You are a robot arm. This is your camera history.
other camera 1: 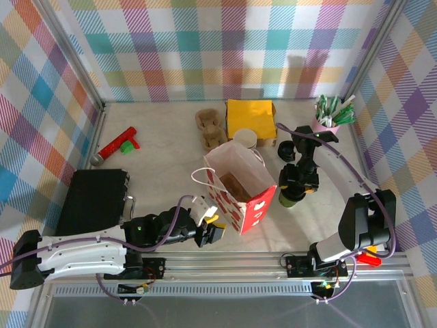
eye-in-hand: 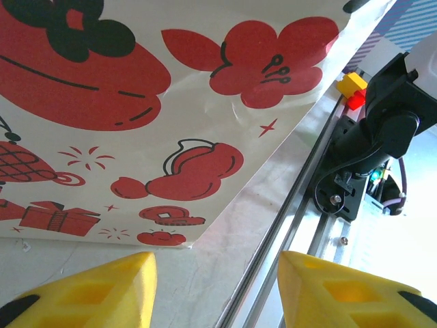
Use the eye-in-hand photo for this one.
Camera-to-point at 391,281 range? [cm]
6.8cm
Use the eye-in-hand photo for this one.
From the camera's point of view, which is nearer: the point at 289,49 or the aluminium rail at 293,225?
the point at 289,49
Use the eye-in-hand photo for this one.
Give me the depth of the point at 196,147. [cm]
12.3cm
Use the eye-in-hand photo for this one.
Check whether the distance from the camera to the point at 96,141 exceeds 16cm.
no
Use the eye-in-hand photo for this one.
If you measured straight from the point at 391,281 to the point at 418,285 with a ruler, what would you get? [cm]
35.1cm
